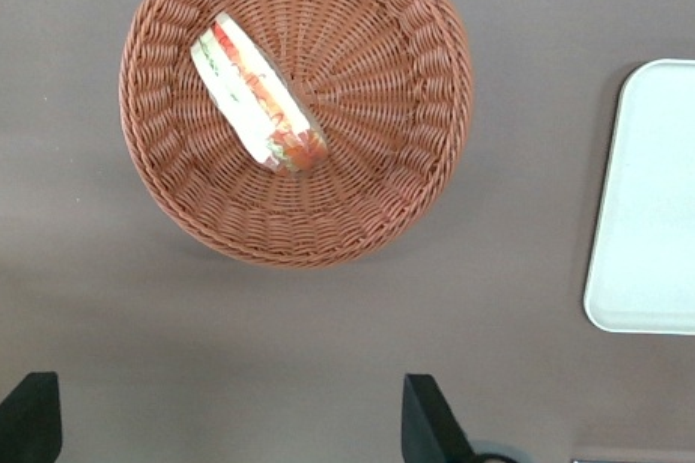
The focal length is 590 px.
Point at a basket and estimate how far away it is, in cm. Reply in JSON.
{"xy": [396, 53], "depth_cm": 51.5}
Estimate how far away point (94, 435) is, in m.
0.635
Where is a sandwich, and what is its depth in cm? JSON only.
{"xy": [257, 105], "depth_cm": 43.3}
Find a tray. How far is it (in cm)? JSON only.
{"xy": [680, 196], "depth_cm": 55.1}
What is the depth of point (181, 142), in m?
0.537
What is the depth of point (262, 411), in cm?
62.2
